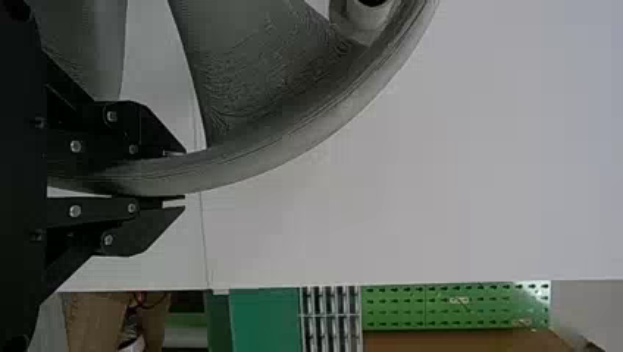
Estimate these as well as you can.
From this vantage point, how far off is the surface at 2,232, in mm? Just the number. 65
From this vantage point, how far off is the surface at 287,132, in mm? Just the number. 120
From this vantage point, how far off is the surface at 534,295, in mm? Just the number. 1257
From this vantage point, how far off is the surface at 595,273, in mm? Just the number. 368
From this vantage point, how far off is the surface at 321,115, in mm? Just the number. 120
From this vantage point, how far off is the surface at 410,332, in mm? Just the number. 1253
